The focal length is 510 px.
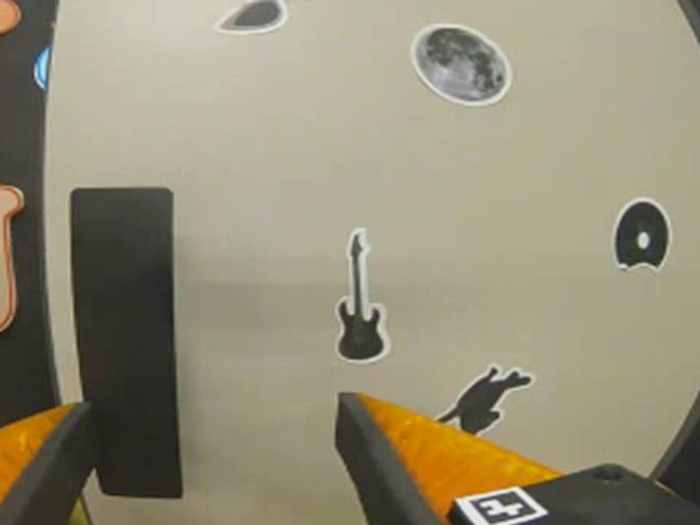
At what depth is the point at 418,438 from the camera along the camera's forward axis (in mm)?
137

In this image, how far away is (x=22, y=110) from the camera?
0.634m

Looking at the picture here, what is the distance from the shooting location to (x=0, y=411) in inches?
25.82

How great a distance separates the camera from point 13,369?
2.140 feet

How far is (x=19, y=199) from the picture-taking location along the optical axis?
0.632 metres

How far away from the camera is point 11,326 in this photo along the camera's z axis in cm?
64.6

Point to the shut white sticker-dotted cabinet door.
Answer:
[393,278]
